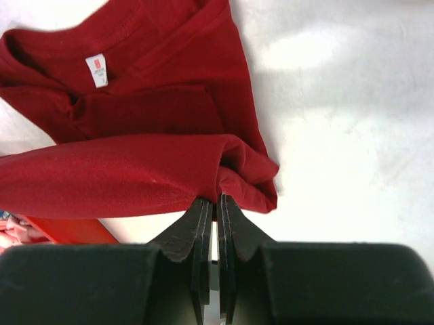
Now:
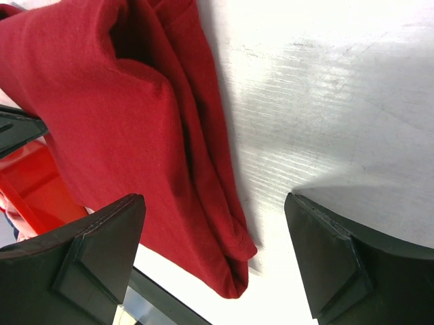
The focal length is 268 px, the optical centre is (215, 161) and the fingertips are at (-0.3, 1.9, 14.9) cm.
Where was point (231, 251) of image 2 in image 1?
[259, 178]
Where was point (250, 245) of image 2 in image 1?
[273, 165]
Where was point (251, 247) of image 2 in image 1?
[273, 167]
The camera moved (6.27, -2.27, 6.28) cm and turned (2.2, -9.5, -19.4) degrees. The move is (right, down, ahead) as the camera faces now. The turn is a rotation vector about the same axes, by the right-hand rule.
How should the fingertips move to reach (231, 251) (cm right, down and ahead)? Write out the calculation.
Match in image 1: (259, 178)
Lens distortion: small
With the camera's turn undone = (259, 178) rotated by (-2.2, 9.5, 19.4) degrees = (295, 211)
Disparity in x = 295 - 231 = 64 px
Pixels from centre = 295 - 215 = 80 px
Depth = (focal length * move right - pixels from centre * move ahead) / disparity = (268 * 6.27 - 80 * 6.28) / 64 = (1680.36 - 502.4) / 64 = 1177.96 / 64 = 18.4 cm
Right of the camera = (x - centre x) * depth / focal length = (231 - 215) * 18.4 / 268 = 1.1 cm
Down from the camera = (y - centre y) * depth / focal length = (251 - 161) * 18.4 / 268 = 6.2 cm
Offset = (right, down, depth) - fingertips = (1.1, 6.2, 18.4) - (-0.3, 1.9, 14.9) = (1.4, 4.3, 3.5) cm
Between the fingers? no
